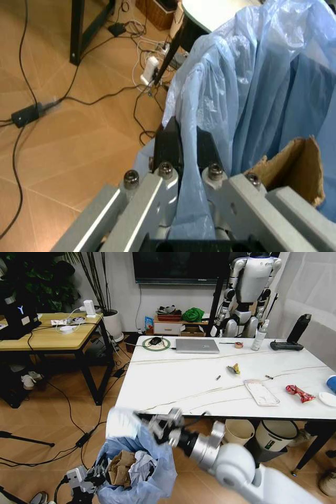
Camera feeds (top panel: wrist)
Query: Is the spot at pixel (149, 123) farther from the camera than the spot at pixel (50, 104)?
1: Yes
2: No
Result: 1: Yes
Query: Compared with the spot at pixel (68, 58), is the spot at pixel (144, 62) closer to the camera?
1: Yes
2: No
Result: 2: No
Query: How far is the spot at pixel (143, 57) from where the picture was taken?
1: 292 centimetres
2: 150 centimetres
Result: 2: 150 centimetres
